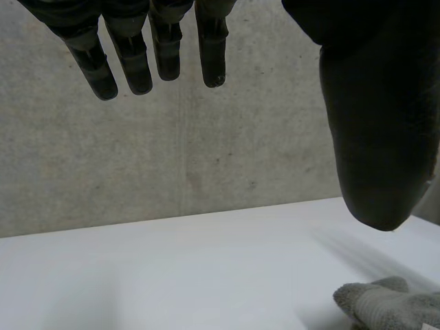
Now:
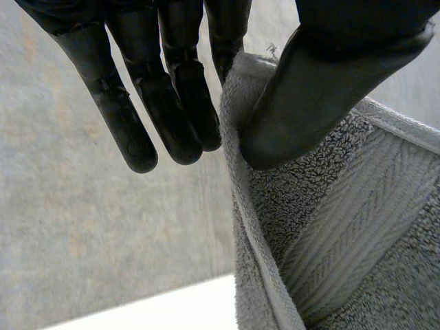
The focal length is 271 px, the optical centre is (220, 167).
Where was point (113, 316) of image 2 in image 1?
[79, 235]
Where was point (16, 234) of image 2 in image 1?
out of view
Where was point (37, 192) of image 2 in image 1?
[7, 109]
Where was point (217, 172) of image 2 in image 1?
[196, 115]
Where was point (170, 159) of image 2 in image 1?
[149, 95]
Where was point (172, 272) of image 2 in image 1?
[141, 205]
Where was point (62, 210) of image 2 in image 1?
[33, 131]
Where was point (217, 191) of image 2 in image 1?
[194, 134]
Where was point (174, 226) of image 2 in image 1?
[147, 162]
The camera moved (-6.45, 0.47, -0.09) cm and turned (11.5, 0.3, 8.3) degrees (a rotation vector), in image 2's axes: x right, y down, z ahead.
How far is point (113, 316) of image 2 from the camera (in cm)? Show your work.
In image 1: (79, 235)
Lens distortion: small
Corrected for the turn = (79, 235) rotated by (-11.5, -0.3, -8.3) degrees = (82, 319)
Disparity in x = 82 - 113 = -31 px
Pixels from centre = 82 - 220 = -138 px
Depth = (focal length * move right - pixels from centre * move ahead) / disparity = (271 * (-6.45) - (-138) * (-0.09)) / (-31) = (-1747.95 - 12.42) / (-31) = -1760.37 / (-31) = 56.8 cm
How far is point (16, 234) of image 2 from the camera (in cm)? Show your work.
In image 1: out of view, so can't triangulate
Depth: about 53.9 cm
